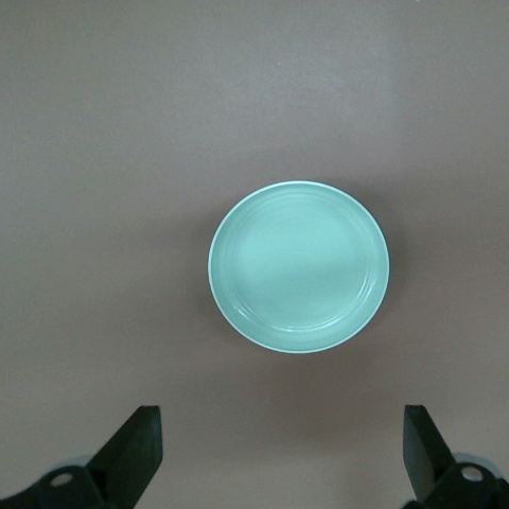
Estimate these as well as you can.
Teleop here, how wide is the green plate so I can set the jaws, in cm? Answer in JSON.
Answer:
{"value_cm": 19.9}
Estimate the camera's range to the green plate. I need it in cm. Answer in JSON.
Answer:
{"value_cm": 47.2}
